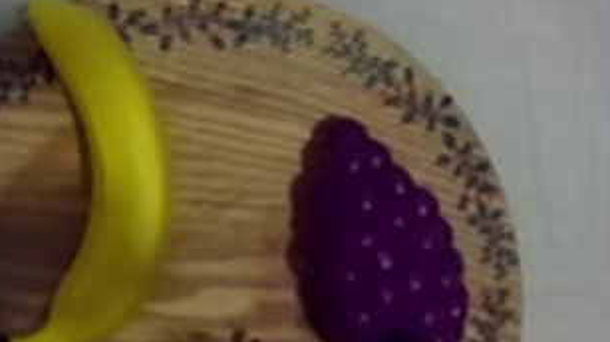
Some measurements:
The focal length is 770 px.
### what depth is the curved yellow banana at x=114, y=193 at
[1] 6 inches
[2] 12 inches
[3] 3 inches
[2]

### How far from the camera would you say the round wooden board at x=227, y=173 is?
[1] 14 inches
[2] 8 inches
[1]

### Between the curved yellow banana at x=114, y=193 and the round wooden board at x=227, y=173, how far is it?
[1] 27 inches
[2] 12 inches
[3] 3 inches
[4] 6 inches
[3]

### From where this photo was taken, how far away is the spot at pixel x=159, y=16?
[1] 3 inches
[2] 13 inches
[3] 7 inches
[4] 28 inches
[2]

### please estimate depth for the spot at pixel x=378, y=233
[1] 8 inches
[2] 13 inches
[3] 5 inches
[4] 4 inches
[2]

